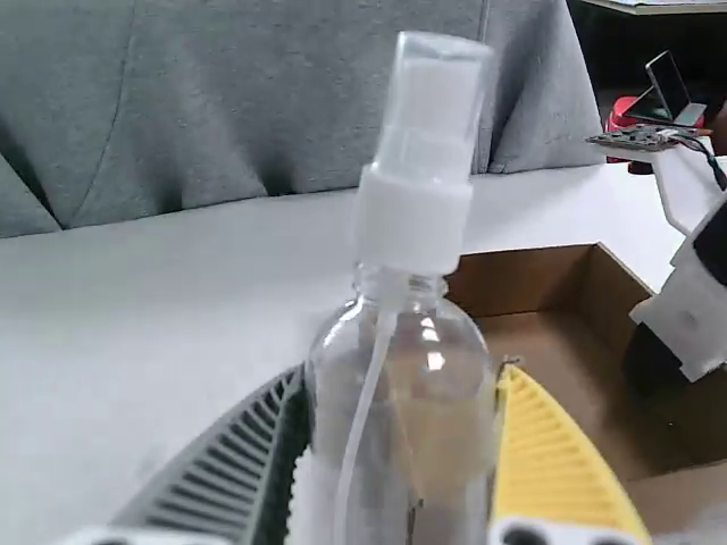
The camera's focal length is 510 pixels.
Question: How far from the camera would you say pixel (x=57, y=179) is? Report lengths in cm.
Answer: 43.5 cm from the camera.

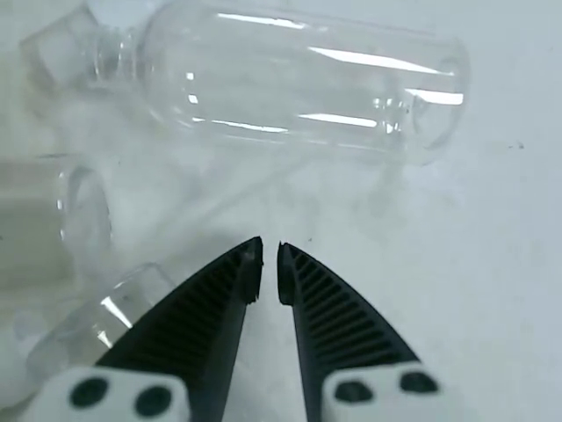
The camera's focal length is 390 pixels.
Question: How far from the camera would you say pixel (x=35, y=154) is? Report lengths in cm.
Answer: 14.2 cm from the camera.

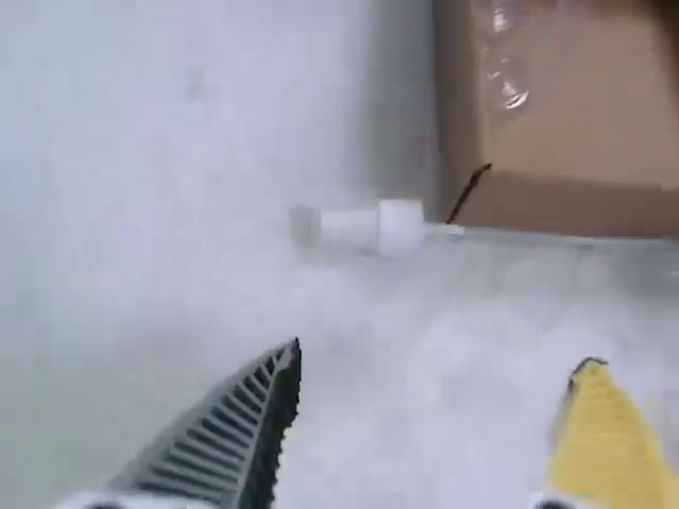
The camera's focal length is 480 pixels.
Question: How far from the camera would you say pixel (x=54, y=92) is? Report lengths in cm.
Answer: 22.8 cm from the camera.

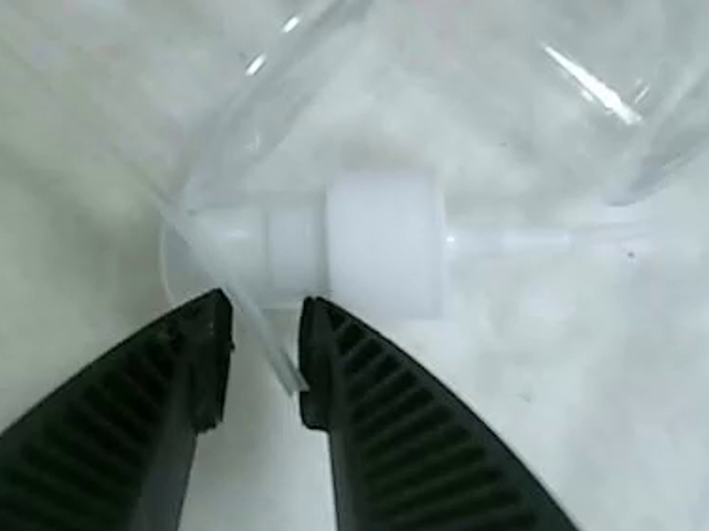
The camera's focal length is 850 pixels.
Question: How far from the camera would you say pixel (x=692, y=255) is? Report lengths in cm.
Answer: 15.7 cm from the camera.

